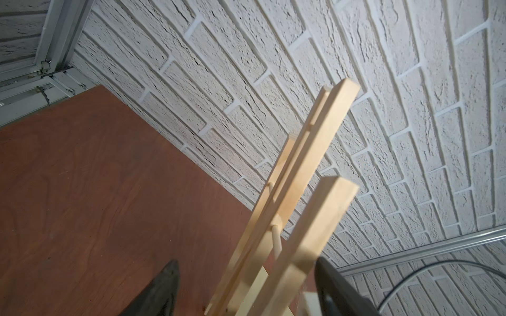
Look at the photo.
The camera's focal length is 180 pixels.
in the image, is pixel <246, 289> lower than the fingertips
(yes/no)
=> yes
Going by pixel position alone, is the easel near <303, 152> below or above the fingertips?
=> above
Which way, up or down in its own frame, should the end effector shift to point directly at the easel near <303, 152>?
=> up
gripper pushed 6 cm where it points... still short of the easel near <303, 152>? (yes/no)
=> no
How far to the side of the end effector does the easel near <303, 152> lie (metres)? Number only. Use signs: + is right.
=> 0.033
